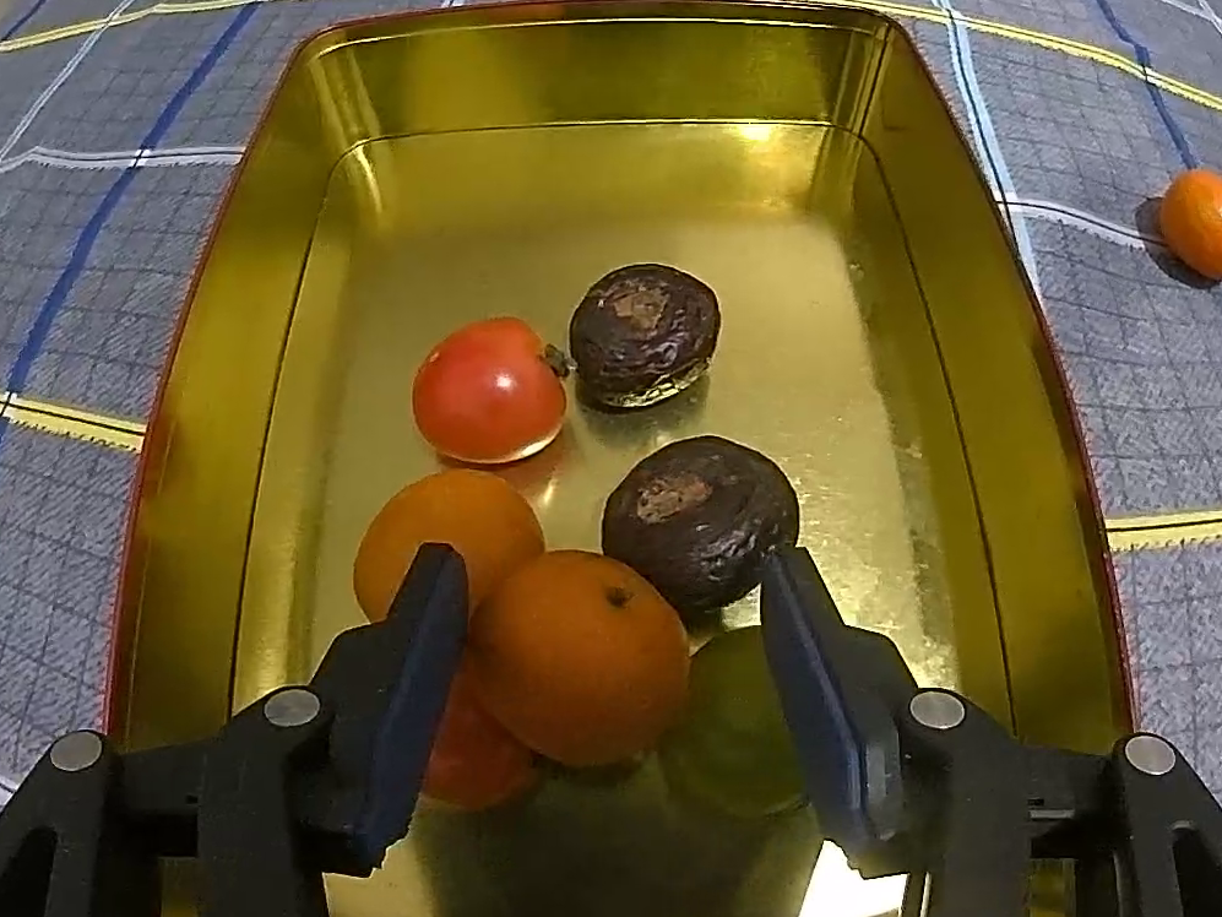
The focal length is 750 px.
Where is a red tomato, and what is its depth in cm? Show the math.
Position in the image: (488, 390)
Edge pixels: (418, 431), (550, 364)
Span in pixels = sqrt((550 - 418)**2 + (431 - 364)**2) = 148 px
Physical span ~ 3.2 cm
Depth = focal length * physical span / span in pixels = 750 * 3.2 / 148 = 16.2 cm
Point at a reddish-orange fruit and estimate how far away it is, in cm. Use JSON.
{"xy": [473, 745], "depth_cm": 11.7}
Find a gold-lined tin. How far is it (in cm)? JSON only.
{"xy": [608, 77], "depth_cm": 21.6}
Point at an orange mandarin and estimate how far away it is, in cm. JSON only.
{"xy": [577, 656], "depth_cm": 10.9}
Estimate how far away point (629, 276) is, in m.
0.177
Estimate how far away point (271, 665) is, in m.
0.149
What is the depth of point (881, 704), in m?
0.076
